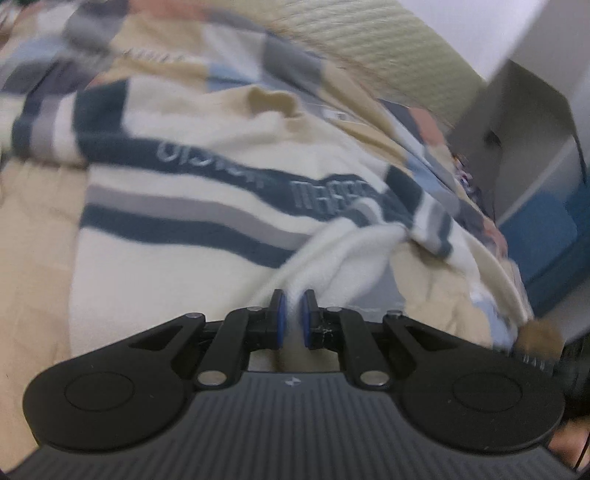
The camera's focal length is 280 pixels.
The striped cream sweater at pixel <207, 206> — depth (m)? 0.252 m
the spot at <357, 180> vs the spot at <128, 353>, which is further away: the spot at <357, 180>
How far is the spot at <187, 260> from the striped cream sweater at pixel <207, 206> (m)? 0.060 m
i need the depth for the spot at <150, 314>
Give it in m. 0.173 m
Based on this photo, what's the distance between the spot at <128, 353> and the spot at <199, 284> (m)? 0.149 m
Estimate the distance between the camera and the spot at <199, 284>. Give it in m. 0.208 m
